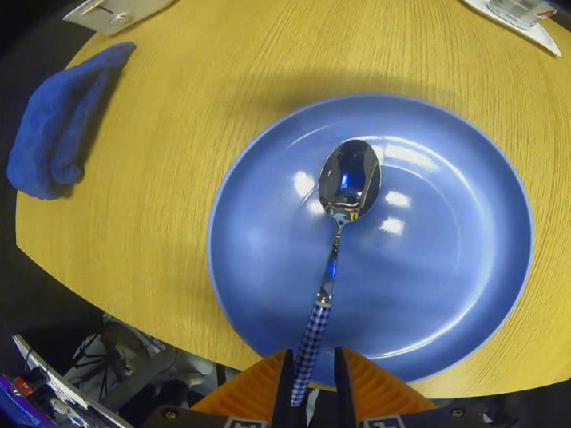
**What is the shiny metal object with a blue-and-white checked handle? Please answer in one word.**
Spoon

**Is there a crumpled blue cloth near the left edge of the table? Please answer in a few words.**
Yes, there is.

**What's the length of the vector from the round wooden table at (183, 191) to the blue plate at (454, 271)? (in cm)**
20.8cm.

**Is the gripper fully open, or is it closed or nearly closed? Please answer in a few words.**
Closed or nearly closed

